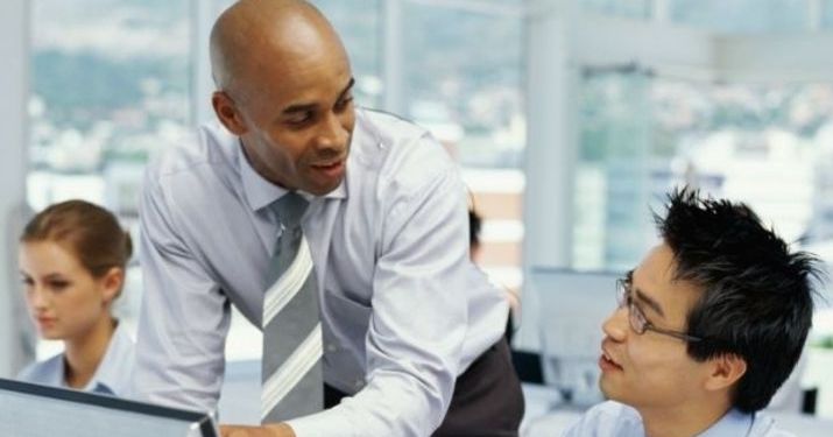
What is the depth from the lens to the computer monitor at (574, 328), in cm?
445.8
